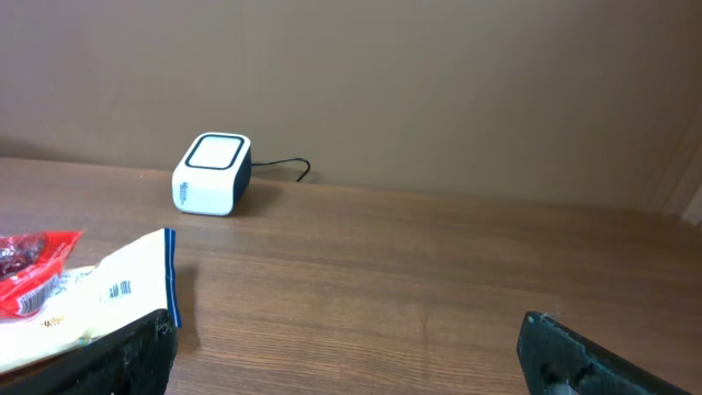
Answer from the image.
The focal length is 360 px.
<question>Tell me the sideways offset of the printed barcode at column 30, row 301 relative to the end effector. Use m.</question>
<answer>left by 0.250 m</answer>
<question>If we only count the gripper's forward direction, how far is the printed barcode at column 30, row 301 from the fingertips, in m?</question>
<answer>roughly 0.144 m</answer>
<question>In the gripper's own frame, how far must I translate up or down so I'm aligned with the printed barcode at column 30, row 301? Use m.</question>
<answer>down by 0.119 m</answer>
